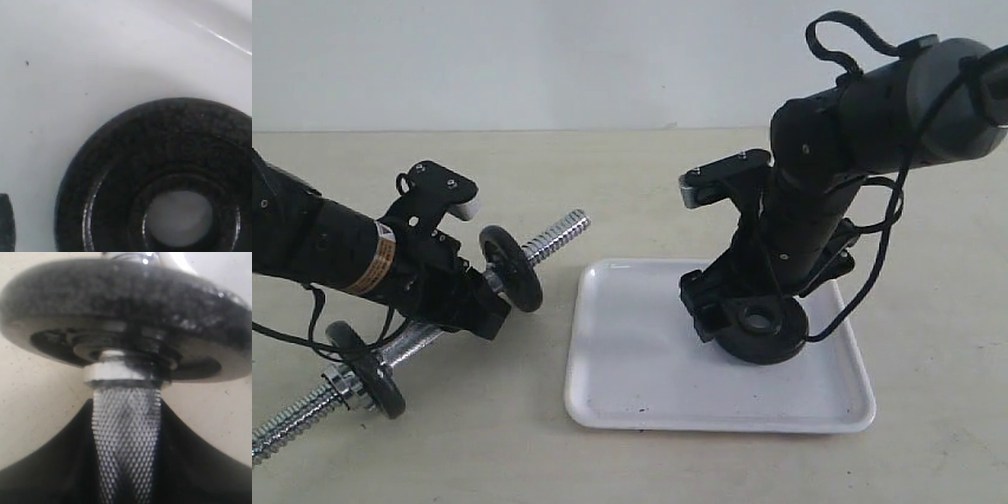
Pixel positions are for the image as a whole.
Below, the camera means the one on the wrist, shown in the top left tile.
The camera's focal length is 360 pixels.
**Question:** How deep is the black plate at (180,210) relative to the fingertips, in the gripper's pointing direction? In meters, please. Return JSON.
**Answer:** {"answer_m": 0.023}

